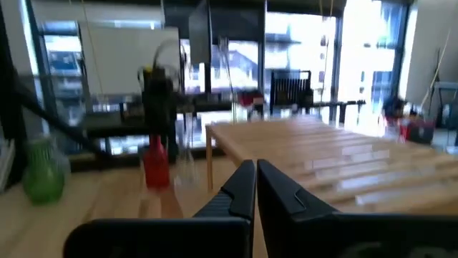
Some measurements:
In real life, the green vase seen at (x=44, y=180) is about 5.6 inches long.
